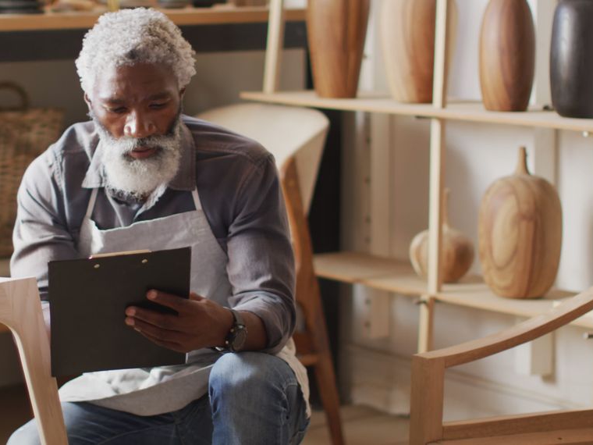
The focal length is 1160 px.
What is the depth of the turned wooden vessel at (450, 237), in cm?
292.4
